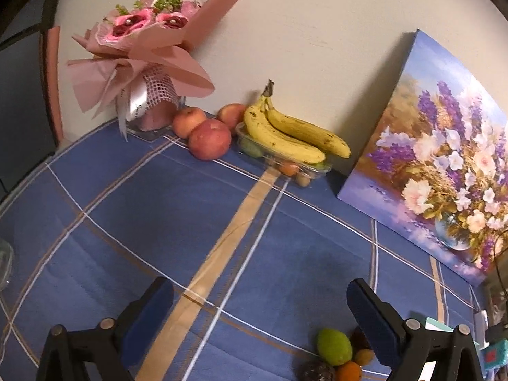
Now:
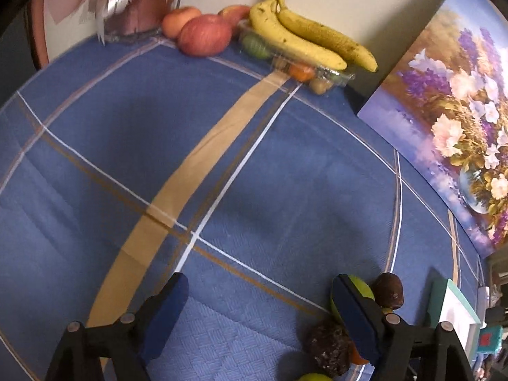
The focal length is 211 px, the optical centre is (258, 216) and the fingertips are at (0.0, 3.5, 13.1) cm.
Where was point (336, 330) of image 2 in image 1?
[321, 366]
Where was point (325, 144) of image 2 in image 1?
[311, 231]
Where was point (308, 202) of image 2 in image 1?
[298, 279]
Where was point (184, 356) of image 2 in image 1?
out of view
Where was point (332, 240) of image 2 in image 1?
[318, 304]
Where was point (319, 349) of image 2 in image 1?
[309, 379]
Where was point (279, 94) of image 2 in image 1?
[272, 194]
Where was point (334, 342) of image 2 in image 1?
[319, 373]
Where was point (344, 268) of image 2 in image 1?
[328, 324]
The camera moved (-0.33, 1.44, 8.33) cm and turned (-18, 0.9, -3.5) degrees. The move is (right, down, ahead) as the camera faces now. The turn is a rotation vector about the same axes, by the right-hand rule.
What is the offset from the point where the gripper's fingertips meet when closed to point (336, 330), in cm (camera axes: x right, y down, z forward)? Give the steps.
In image 1: (321, 366)
Lens distortion: too large to triangulate
Estimated depth ~ 13.4 cm
Right of the camera ~ 5.9 cm
Down from the camera ~ 8.6 cm
Offset = (right, down, depth) - fingertips = (5.9, 8.6, 13.4) - (0.0, 3.5, 13.1) = (5.9, 5.1, 0.3) cm
Would closing now pinch that exact spot? no
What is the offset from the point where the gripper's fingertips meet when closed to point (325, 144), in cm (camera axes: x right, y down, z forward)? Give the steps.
In image 1: (311, 231)
Lens distortion: too large to triangulate
Estimated depth ~ 23.1 cm
Right of the camera ~ 7.9 cm
Down from the camera ~ -8.6 cm
Offset = (right, down, depth) - fingertips = (7.9, -8.6, 23.1) - (0.0, 3.5, 13.1) = (7.9, -12.1, 10.0) cm
Would closing now pinch that exact spot? no
